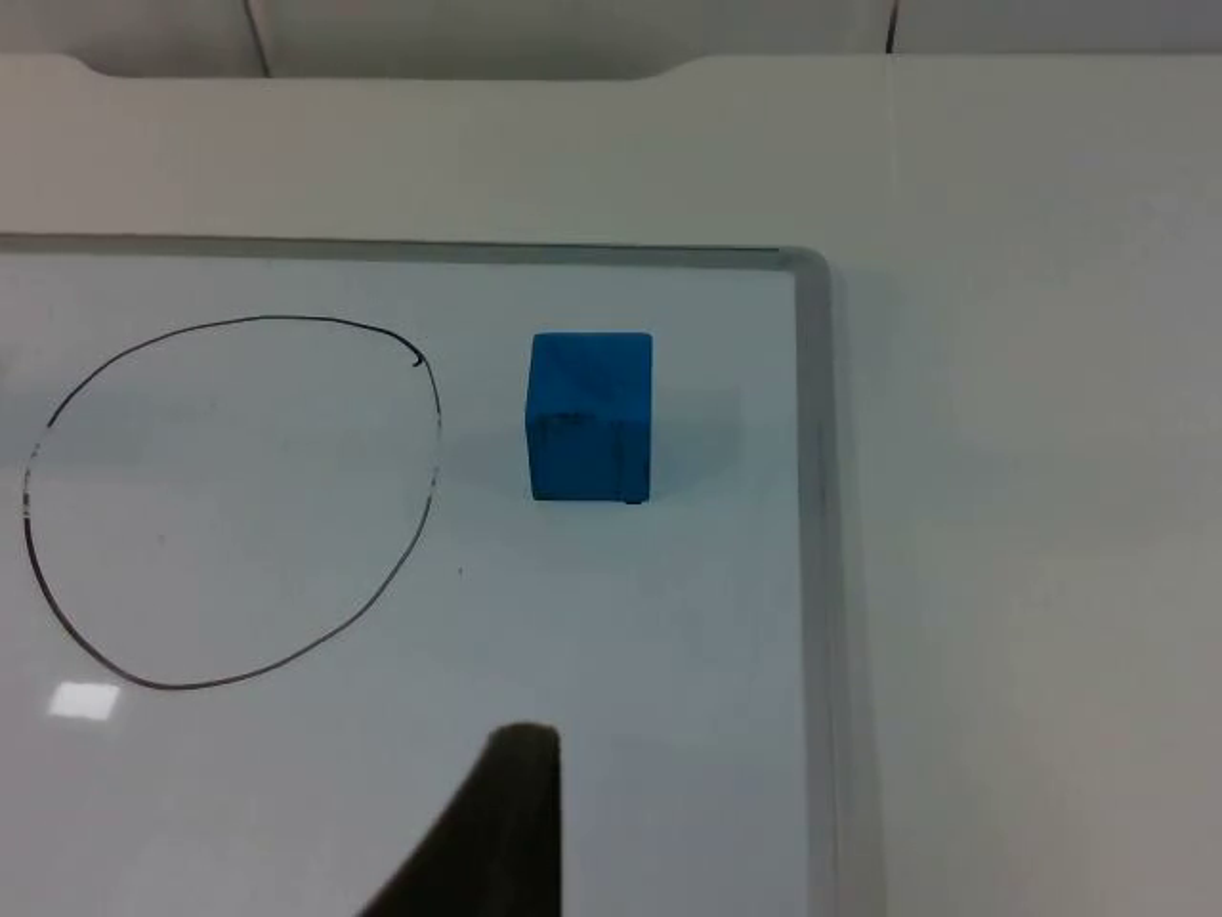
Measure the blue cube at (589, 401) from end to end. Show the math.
Actual size ≈ 6.9 cm
Edge pixels: (589, 333), (589, 501)
Size in the image = 501 − 333 = 168 px
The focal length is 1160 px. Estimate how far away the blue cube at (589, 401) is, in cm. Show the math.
Distance from the camera = focal length × actual size ÷ size in the image = 1160 × 6.9 ÷ 168 = 47.6 cm
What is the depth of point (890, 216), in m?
0.610
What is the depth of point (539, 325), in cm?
55.9
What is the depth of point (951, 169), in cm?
63.6
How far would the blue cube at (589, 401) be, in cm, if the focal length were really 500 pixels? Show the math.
Distance from the camera = focal length × actual size ÷ size in the image = 500 × 6.9 ÷ 168 = 20.5 cm
